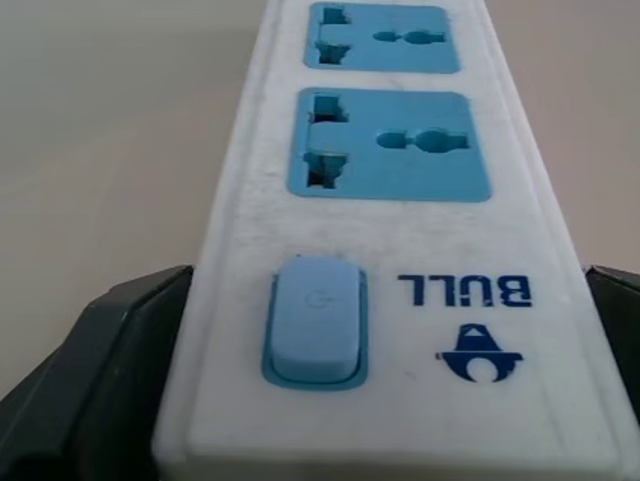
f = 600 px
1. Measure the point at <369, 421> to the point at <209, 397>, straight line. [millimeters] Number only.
18
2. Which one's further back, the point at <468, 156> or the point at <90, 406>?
point at <468, 156>
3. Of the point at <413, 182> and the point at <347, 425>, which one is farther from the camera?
point at <413, 182>
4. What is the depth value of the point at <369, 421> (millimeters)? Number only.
65
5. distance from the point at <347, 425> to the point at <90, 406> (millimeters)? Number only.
27
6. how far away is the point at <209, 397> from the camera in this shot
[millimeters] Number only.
67
